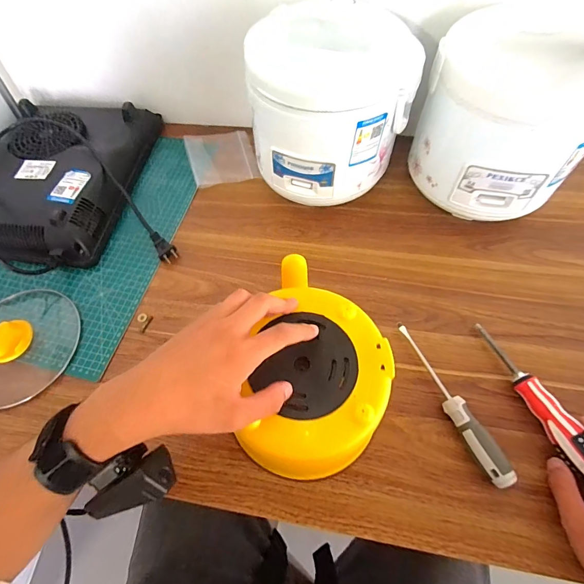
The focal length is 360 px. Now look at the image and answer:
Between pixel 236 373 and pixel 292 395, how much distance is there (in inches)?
2.39

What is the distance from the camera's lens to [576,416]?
0.38 metres

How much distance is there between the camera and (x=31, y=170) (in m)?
0.54

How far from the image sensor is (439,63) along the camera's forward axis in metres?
0.43

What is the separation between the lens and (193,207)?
56.5 cm

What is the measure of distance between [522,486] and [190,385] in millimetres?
346

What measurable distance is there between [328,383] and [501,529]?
225 millimetres

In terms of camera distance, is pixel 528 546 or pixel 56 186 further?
pixel 56 186

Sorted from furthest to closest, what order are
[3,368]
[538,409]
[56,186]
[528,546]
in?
[56,186]
[3,368]
[538,409]
[528,546]

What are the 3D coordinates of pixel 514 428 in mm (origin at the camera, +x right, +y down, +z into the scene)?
(237, 146, 402)

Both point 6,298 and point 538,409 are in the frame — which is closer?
point 538,409

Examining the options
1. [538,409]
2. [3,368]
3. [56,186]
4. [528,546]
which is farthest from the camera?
[56,186]

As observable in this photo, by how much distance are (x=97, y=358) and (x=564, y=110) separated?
609 mm

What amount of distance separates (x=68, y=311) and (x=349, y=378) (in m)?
0.40

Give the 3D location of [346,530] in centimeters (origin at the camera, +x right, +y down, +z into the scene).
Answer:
(5.1, 22.8, 35.5)

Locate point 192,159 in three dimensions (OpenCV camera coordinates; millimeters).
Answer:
(-177, -234, 605)

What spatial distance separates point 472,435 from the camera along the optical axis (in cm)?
37.3

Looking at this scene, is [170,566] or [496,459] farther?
[170,566]

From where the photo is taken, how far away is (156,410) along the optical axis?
0.811ft

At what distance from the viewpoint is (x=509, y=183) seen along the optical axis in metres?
0.45

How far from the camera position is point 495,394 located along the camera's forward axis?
1.368 feet

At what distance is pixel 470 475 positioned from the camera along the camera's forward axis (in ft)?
1.25

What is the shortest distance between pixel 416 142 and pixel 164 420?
0.49m
